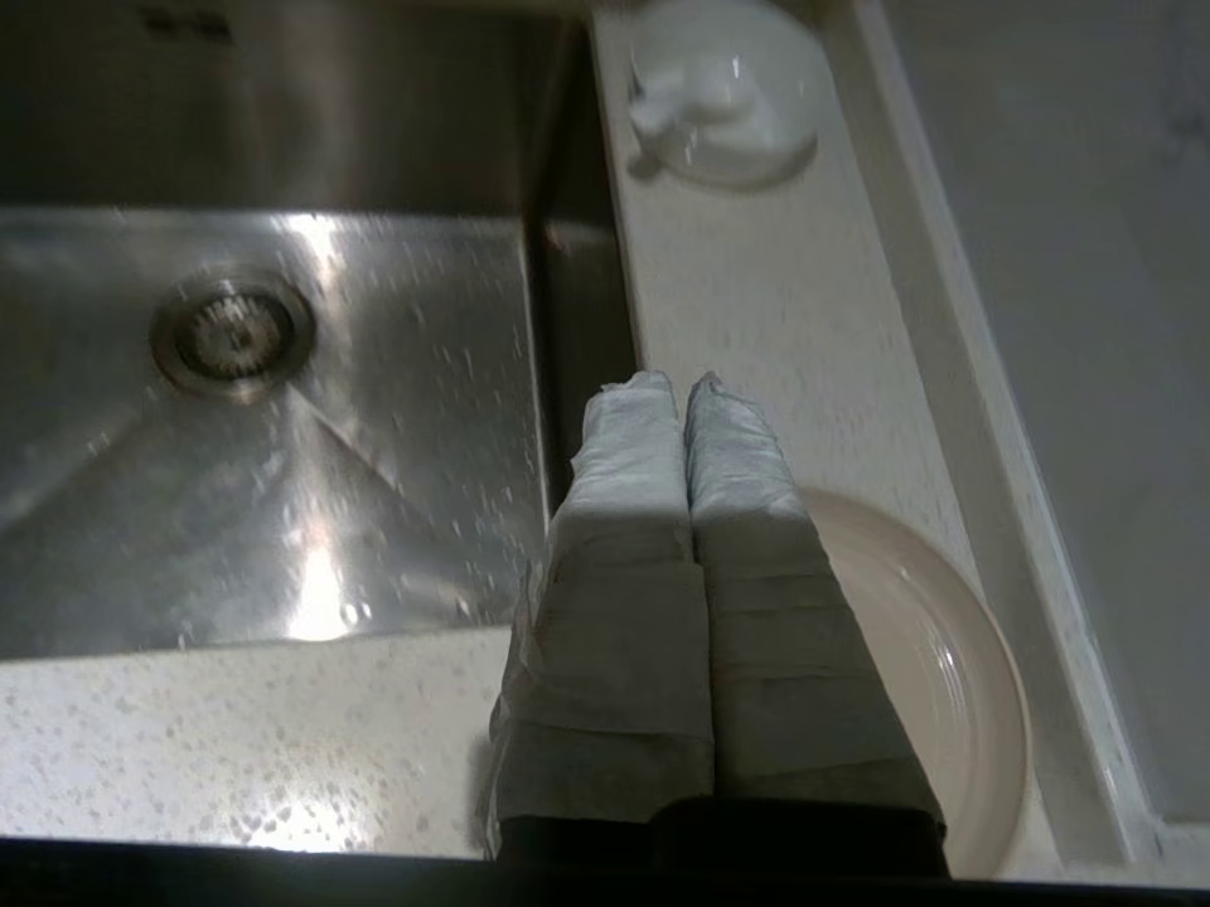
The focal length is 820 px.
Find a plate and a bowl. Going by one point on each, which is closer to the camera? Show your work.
Plate: pixel (934, 656), depth ≈ 38.0 cm
Bowl: pixel (756, 140), depth ≈ 48.5 cm
Depths: 38.0 < 48.5
Closer to the camera: plate
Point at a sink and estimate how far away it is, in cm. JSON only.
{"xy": [40, 504], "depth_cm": 56.1}
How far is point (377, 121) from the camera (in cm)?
60.9
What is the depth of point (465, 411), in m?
0.631
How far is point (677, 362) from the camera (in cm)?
42.8
